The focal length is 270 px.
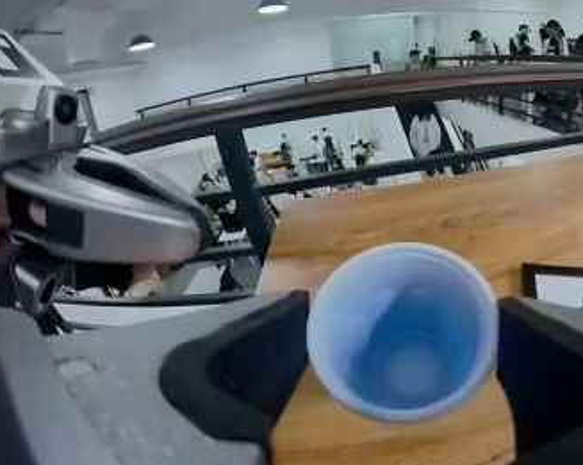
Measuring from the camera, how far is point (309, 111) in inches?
22.44

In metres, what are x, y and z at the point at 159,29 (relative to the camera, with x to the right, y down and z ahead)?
(-2.919, -3.659, 4.511)

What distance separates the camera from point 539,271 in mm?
240

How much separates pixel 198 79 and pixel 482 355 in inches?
242.11

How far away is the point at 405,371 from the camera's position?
10.9 cm

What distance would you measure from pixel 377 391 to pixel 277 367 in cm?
5.1

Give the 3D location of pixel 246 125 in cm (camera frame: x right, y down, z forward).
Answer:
(-11.3, -23.9, 61.6)

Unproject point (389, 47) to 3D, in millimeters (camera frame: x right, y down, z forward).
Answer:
(1706, -3620, 4212)

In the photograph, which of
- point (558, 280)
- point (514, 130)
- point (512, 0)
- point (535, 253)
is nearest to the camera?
point (558, 280)

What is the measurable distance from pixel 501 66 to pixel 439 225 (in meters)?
0.469

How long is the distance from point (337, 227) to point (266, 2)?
212.29 inches

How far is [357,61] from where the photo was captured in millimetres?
4514

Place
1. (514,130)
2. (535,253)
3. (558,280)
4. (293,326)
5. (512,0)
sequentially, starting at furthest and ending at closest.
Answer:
(512,0) → (514,130) → (535,253) → (558,280) → (293,326)

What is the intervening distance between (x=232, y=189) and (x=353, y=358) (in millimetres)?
657

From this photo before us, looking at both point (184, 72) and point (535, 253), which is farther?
point (184, 72)

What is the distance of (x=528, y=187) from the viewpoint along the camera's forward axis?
1.247ft

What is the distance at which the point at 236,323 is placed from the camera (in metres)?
0.076

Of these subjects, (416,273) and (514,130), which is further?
(514,130)

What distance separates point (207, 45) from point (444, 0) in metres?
4.833

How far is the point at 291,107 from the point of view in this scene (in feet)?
1.866

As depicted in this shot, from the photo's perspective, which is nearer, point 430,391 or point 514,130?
point 430,391

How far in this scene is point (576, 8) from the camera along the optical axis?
191.0 centimetres

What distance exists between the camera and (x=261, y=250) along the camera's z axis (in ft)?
2.618
